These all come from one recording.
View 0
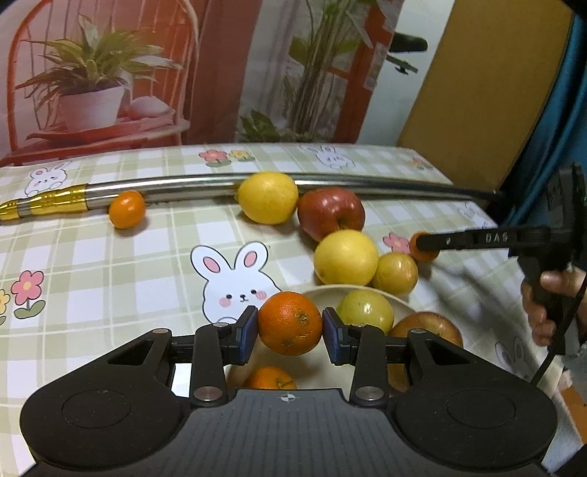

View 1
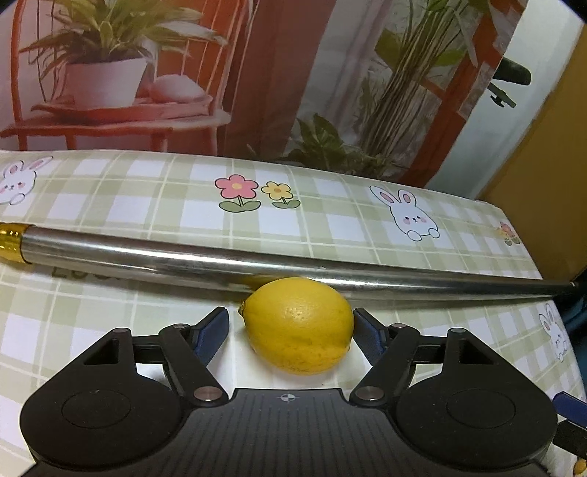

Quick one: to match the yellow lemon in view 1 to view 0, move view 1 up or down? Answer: up
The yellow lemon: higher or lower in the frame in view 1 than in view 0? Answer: lower
